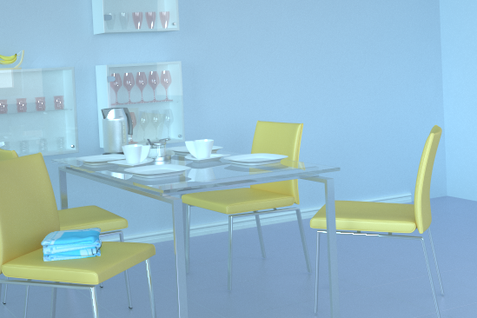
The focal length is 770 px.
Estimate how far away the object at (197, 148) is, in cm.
326.6
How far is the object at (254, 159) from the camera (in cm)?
310.6
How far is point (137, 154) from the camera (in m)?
3.147
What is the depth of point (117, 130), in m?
3.561
